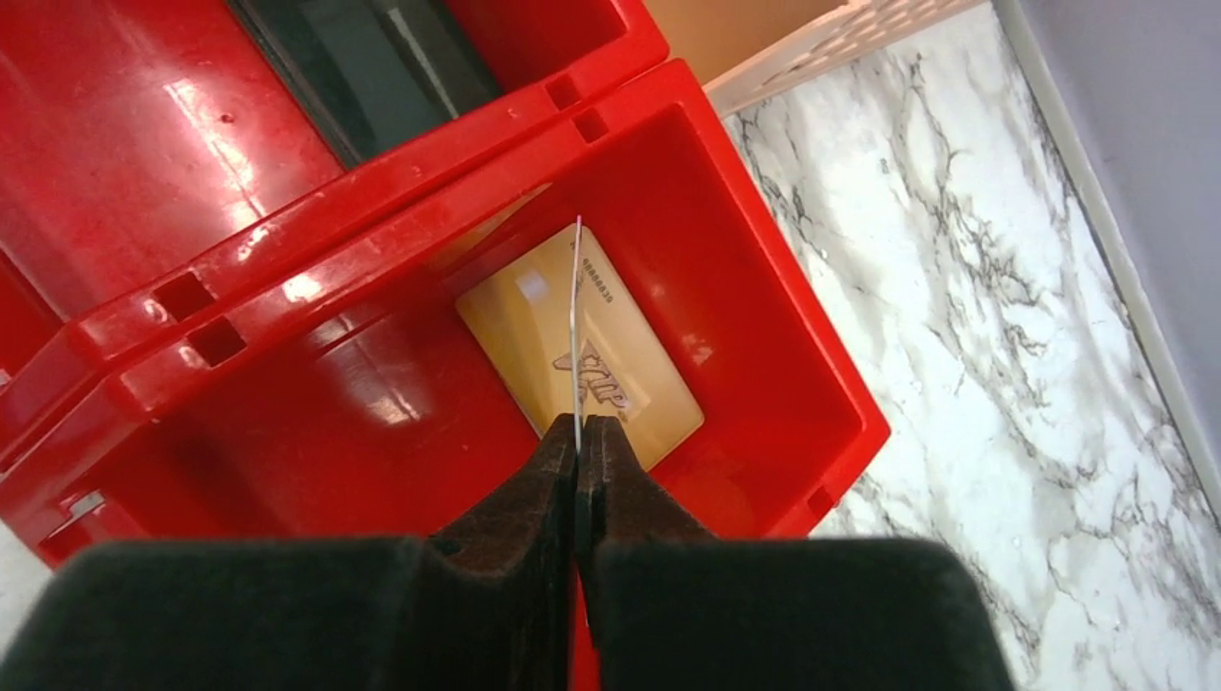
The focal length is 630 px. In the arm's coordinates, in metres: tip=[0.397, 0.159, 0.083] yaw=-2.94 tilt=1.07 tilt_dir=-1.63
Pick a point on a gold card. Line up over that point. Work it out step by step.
Gold card: pixel (514, 308)
Where the gripper would land: (510, 429)
Offset right in the picture: about -0.001 m
Offset up in the picture: about 0.039 m
Picture right, in the arm's axes = (cos(yaw), sin(yaw)) = (cos(-2.94), sin(-2.94)) = (-0.980, -0.200)
Picture up, in the arm's axes = (-sin(yaw), cos(yaw)) = (0.200, -0.980)
Move = offset right * picture right + offset up * picture up = -0.001 * (-0.980, -0.200) + 0.039 * (0.200, -0.980) = (0.009, -0.038) m
Target = tip + move = (0.397, 0.159) + (0.009, -0.038) = (0.406, 0.121) m
Length of the move = sqrt(0.009^2 + (-0.038)^2) = 0.039 m
Lined up to begin with (within 0.02 m)? 0.039 >= 0.02, so no
